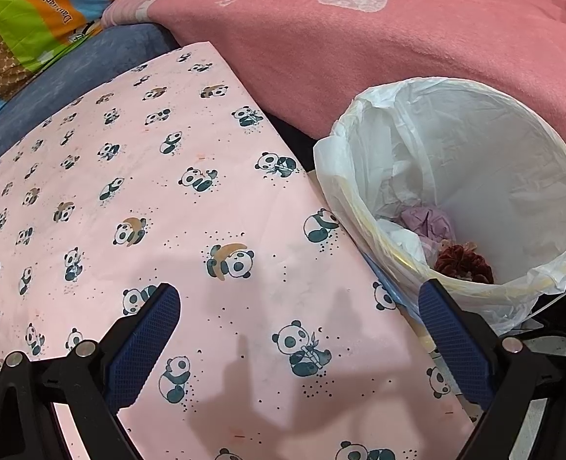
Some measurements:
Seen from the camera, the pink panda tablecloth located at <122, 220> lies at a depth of 242 millimeters.
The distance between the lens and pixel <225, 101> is 308 millimeters.
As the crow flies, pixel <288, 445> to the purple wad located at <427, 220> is 341 millimeters.
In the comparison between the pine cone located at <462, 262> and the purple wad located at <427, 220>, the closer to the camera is the pine cone.
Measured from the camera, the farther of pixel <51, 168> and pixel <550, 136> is pixel <51, 168>.
